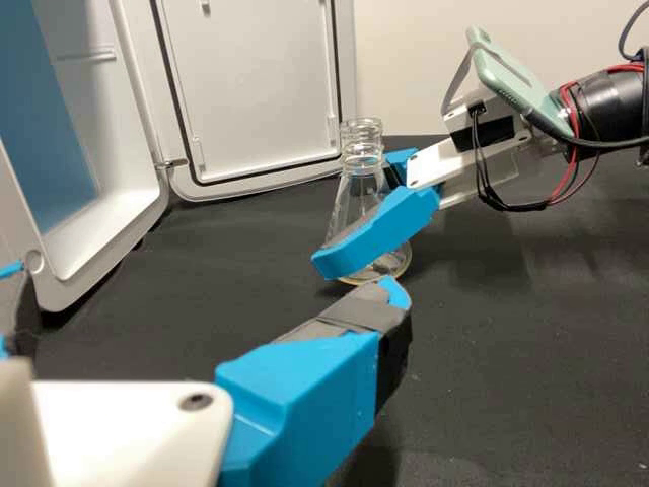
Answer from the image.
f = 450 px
estimated depth of the spot at pixel (414, 267):
41.3 centimeters
estimated depth of the spot at pixel (319, 40):
57.2 centimeters
estimated depth of the spot at pixel (329, 24):
56.7 centimeters
estimated depth of the spot at pixel (120, 103):
52.3 centimeters
estimated depth of the spot at pixel (589, 36):
68.1 centimeters
estimated depth of the spot at pixel (628, 180):
55.0 centimeters
camera depth of the spot at pixel (356, 156):
36.6 centimeters
the spot at pixel (628, 180)–the spot at pixel (414, 267) distance:
32.8 centimeters
